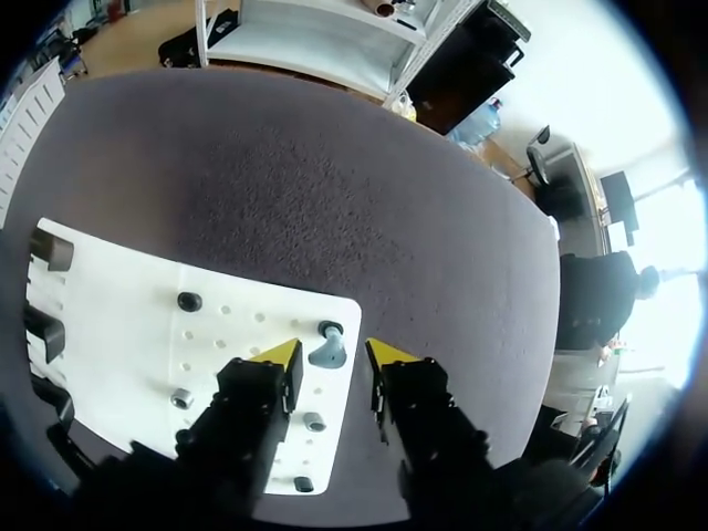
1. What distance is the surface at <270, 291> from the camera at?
12.8 centimetres
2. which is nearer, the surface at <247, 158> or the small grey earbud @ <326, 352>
the small grey earbud @ <326, 352>
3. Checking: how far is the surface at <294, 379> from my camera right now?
8.6 centimetres
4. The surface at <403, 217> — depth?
17.1 centimetres
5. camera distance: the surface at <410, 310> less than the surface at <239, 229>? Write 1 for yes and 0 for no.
0
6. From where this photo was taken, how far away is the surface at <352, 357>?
13.6 centimetres
